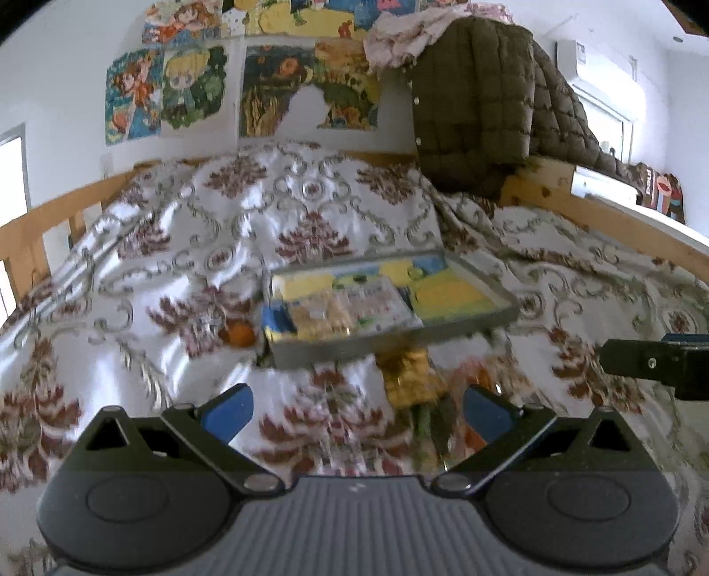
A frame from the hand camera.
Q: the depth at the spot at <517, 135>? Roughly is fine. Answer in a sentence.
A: I'd say 697 millimetres.
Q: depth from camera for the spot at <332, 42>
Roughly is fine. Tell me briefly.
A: Looks like 946 millimetres.
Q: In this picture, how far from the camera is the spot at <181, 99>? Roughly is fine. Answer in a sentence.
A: It's roughly 902 millimetres from the lens.
